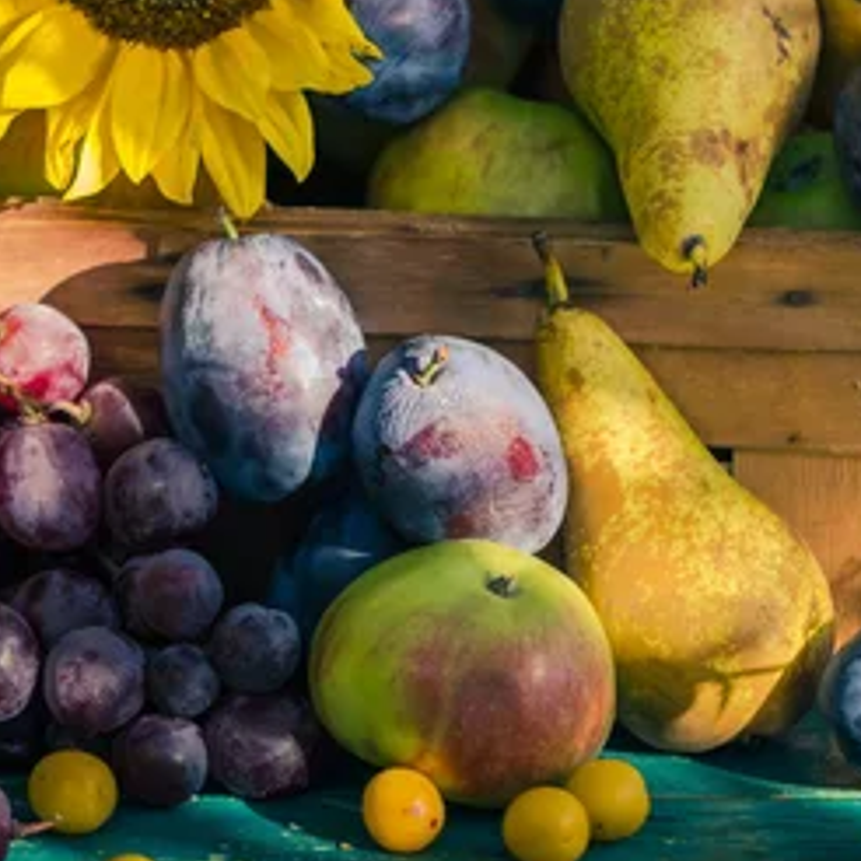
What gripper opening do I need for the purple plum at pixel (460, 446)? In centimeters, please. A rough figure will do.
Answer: 4 cm
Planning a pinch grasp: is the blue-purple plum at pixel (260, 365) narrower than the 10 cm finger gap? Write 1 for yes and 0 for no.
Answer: 1
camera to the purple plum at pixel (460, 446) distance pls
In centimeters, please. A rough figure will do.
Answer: 85 cm
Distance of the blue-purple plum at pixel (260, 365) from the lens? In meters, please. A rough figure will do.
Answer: 0.86 m
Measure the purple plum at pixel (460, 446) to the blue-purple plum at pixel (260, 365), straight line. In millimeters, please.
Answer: 47 mm
